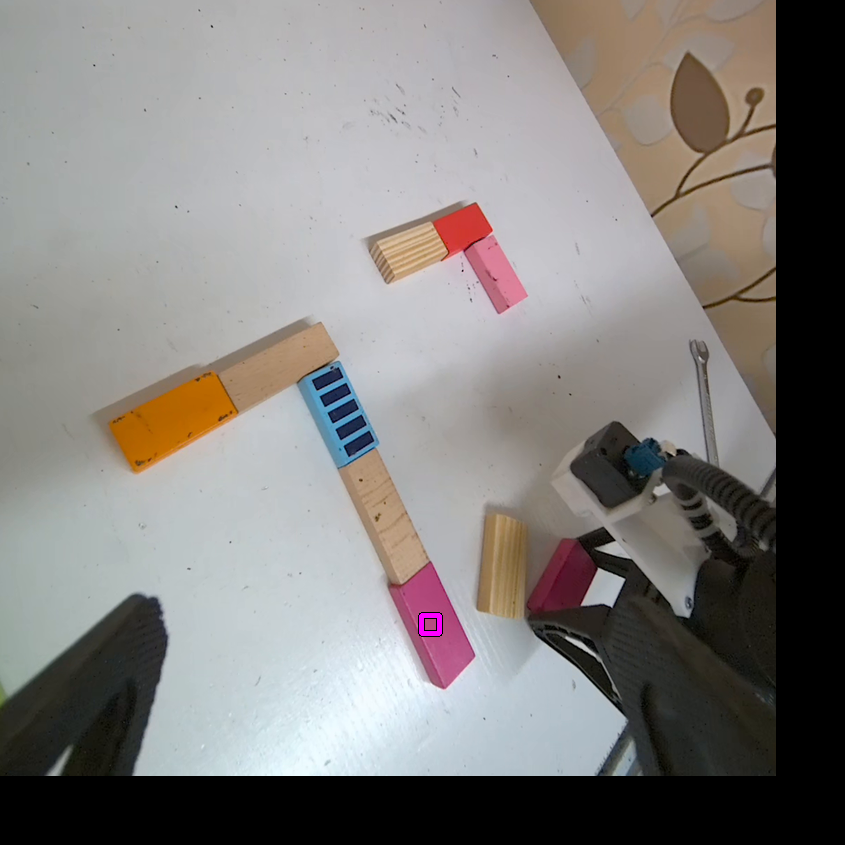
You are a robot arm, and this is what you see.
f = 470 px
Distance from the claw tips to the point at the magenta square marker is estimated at 210 mm.
